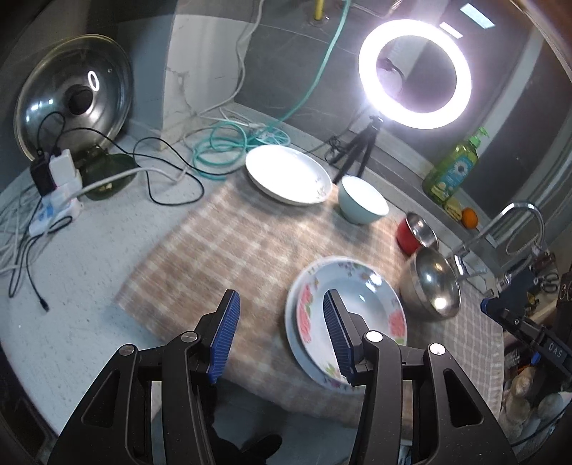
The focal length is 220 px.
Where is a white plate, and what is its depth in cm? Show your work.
Position in the image: (285, 173)
Opposite edges: (247, 155), (328, 195)
Size in pixels = √((328 - 247)² + (195 - 155)²) = 90 px
Real size ≈ 17.8 cm
Depth = focal length · real size / size in pixels = 220 · 17.8 / 90 = 43.5 cm
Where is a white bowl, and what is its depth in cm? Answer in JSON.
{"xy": [362, 205], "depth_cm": 36.6}
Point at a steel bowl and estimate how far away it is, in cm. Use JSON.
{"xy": [435, 277], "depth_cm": 35.0}
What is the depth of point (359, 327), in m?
0.09
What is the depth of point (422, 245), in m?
0.38
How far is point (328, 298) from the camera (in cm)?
10.9
